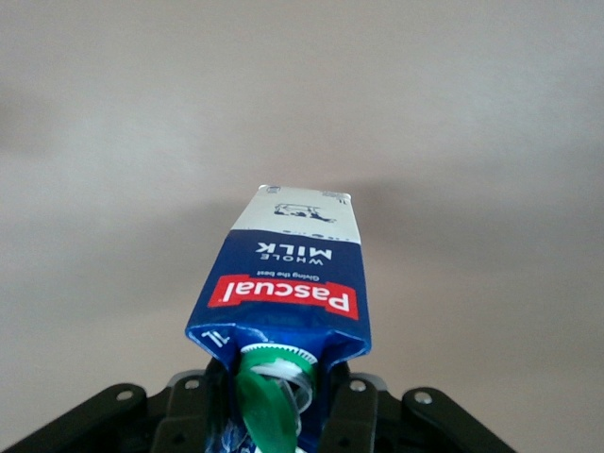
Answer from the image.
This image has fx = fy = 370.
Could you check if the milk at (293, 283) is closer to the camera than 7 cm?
no

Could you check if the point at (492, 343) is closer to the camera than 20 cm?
no

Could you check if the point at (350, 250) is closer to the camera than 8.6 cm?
no

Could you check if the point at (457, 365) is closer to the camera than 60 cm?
yes

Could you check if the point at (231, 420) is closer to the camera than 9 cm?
no

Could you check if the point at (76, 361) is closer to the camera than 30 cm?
no

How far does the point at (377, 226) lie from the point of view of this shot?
47.2 cm

